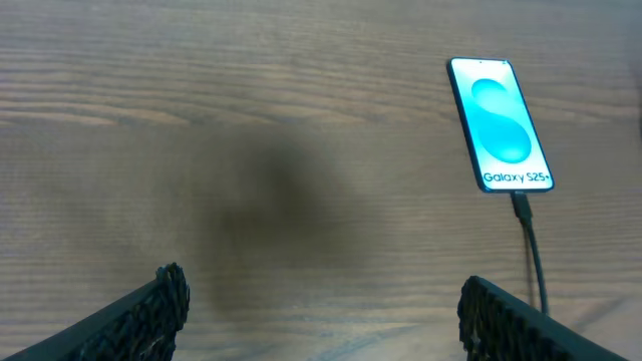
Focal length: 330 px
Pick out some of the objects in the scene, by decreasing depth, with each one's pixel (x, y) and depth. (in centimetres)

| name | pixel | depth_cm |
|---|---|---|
| smartphone | [507, 154] | 31.1 |
| black charging cable | [522, 208] | 29.6 |

